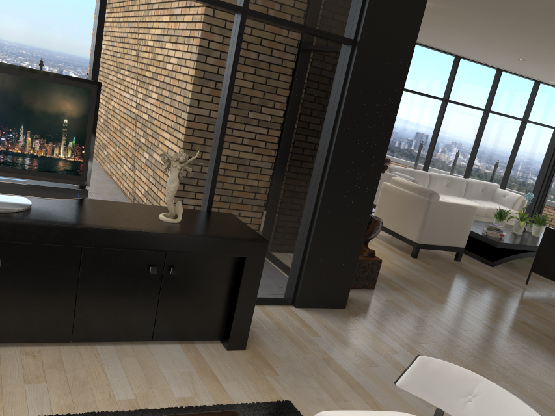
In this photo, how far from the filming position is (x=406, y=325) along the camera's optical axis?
4695 mm

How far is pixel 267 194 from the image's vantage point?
4.28 m

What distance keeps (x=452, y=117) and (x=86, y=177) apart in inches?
314

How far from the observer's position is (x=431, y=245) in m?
7.18

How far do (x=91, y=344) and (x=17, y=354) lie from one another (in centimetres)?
41

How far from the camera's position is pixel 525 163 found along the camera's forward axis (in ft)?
36.2

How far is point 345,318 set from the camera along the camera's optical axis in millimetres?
4555

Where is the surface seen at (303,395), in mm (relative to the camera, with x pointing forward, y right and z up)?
(3193, 149, -1071)

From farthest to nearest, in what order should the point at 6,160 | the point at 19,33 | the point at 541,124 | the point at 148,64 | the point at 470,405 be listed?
1. the point at 541,124
2. the point at 148,64
3. the point at 19,33
4. the point at 6,160
5. the point at 470,405

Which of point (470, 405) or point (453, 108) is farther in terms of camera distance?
point (453, 108)

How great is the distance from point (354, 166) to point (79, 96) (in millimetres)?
2119

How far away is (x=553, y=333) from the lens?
17.4 feet

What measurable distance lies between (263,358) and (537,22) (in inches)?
171

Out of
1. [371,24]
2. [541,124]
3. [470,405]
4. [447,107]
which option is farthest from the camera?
[541,124]

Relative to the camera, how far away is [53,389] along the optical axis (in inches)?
108

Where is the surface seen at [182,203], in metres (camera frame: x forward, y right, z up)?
(4.01, -0.66, 0.03)

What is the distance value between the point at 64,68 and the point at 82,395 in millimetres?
1896

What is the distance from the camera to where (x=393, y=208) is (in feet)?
24.7

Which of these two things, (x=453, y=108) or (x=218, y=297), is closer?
(x=218, y=297)

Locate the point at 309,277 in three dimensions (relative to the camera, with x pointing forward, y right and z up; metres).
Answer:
(4.52, 0.25, -0.55)

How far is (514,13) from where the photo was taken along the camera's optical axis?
5.60m

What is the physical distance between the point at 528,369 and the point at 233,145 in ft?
9.18

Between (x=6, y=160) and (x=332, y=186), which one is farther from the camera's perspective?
(x=332, y=186)
